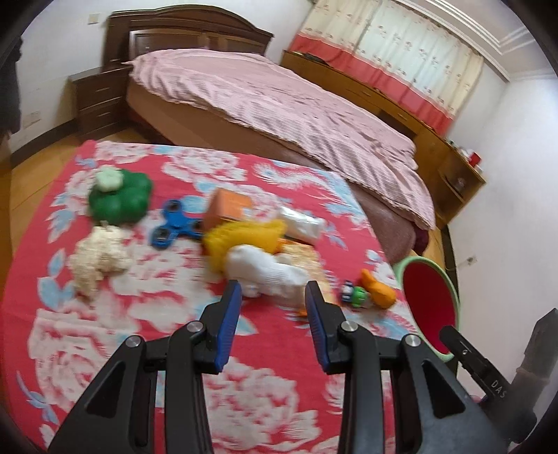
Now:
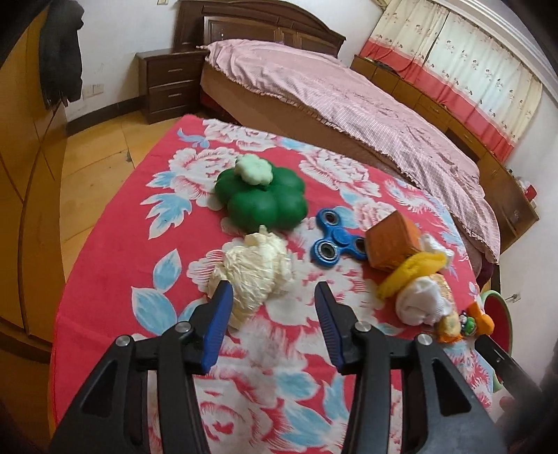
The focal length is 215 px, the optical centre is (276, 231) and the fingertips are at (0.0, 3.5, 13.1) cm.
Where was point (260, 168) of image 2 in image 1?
[110, 178]
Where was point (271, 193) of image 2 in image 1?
[118, 196]
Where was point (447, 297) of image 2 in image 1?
[306, 266]
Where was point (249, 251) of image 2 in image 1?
[86, 238]
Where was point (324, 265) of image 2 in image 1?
[158, 246]
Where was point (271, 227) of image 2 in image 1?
[120, 222]
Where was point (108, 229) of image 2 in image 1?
[27, 242]
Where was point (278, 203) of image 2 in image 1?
[122, 202]
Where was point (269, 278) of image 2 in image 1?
[94, 256]
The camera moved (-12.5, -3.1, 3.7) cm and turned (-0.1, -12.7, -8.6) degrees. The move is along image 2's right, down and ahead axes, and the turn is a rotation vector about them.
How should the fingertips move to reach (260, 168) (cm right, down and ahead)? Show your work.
In image 1: (110, 178)
Lens distortion: too large to triangulate
Depth ≈ 19.7 cm
Right of the camera = (x − centre x) × depth ÷ focal length = (260 − 276) × 19.7 ÷ 215 = -1.5 cm
Down from the camera = (y − centre y) × depth ÷ focal length = (168 − 231) × 19.7 ÷ 215 = -5.8 cm
From the fingertips = (right, down, depth) − fingertips = (-1.5, -5.8, 19.7) − (0.0, 3.5, 13.1) = (-1.5, -9.3, 6.6) cm
Between the fingers? no
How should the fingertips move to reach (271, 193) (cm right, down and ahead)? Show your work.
In image 1: (118, 196)
Lens distortion: too large to triangulate
Depth ≈ 20.0 cm
Right of the camera = (x − centre x) × depth ÷ focal length = (271 − 276) × 20.0 ÷ 215 = -0.5 cm
Down from the camera = (y − centre y) × depth ÷ focal length = (193 − 231) × 20.0 ÷ 215 = -3.5 cm
From the fingertips = (right, down, depth) − fingertips = (-0.5, -3.5, 20.0) − (0.0, 3.5, 13.1) = (-0.5, -7.0, 6.9) cm
Between the fingers? no
